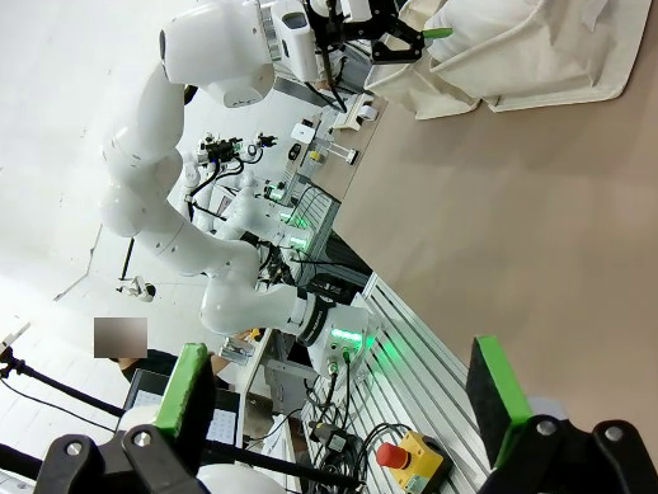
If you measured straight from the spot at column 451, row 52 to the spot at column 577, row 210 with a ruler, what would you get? About 11.9 inches.
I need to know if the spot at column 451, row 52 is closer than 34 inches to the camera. Yes.
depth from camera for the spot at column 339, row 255 About 85.0 inches.
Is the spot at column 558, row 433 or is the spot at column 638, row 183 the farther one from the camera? The spot at column 638, row 183.
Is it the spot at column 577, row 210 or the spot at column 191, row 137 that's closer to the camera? The spot at column 577, row 210.
